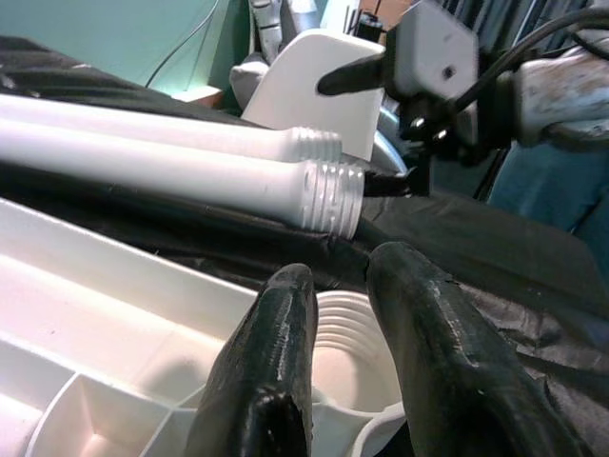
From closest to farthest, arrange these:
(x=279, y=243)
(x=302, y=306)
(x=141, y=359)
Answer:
1. (x=302, y=306)
2. (x=141, y=359)
3. (x=279, y=243)

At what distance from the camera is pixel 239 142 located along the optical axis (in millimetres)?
266

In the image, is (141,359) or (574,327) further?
(574,327)

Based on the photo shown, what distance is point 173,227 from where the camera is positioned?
25.7 centimetres

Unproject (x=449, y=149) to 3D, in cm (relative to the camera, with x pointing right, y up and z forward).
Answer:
(8.9, 4.9, 24.2)

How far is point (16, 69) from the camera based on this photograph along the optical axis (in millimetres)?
444

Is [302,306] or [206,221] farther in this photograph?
[206,221]

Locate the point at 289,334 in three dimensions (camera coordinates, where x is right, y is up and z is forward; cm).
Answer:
(-0.3, -1.8, 6.6)

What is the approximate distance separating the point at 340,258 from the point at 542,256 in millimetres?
212

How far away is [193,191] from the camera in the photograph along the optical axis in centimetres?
25.3

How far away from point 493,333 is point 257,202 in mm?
199

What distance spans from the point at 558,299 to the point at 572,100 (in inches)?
6.09

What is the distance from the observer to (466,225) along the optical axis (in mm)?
368

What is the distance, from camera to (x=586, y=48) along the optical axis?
0.705 ft

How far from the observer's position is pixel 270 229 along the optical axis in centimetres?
25.9

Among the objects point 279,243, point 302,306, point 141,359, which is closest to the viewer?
point 302,306

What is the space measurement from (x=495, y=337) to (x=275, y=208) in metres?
0.19

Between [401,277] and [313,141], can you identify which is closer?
[401,277]

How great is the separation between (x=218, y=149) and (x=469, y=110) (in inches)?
6.38

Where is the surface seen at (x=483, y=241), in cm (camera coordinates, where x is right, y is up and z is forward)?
(16.1, -1.2, 35.0)

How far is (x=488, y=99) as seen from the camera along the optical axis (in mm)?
231

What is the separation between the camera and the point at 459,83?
0.678 feet

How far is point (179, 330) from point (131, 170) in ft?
0.38
